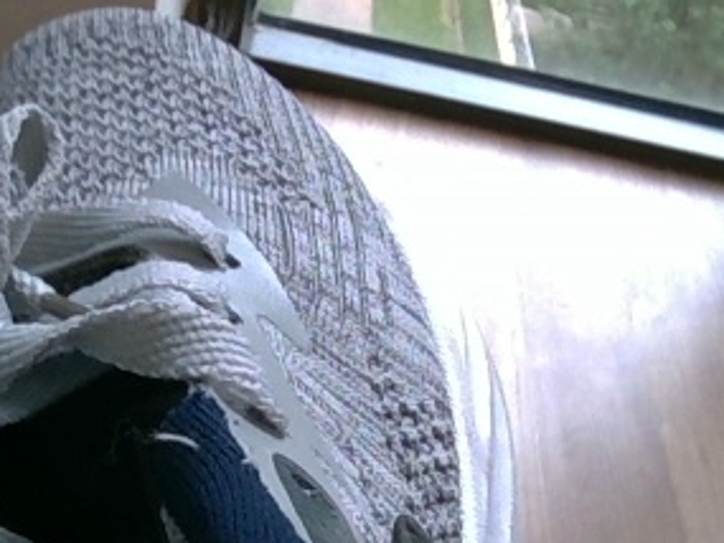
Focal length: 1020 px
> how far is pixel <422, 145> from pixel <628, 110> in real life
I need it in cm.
approximately 27.5 cm
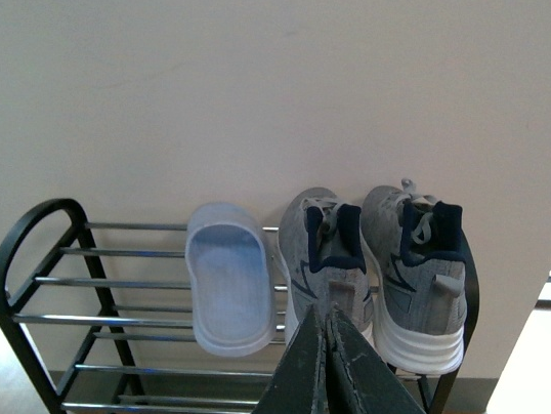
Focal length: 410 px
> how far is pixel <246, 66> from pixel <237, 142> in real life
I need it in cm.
approximately 9.8 cm
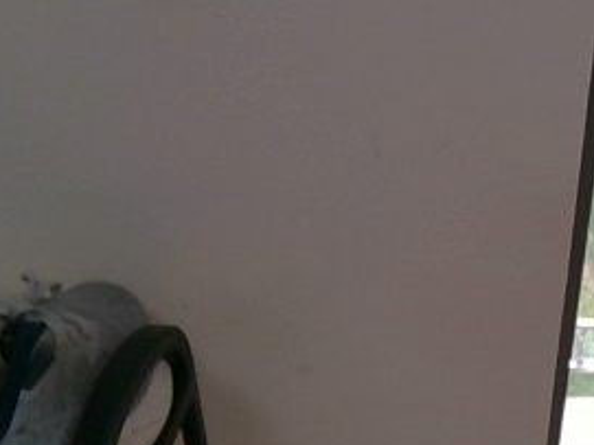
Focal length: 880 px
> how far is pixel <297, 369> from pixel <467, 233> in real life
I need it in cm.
approximately 15.1 cm
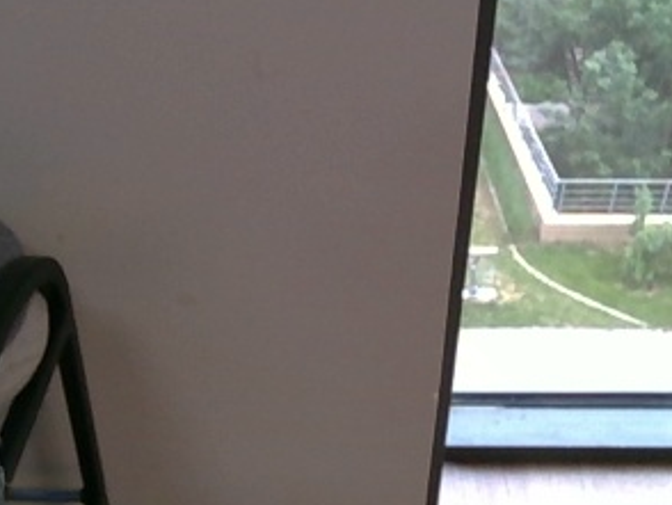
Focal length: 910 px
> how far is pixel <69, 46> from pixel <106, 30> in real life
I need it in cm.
approximately 2.3 cm
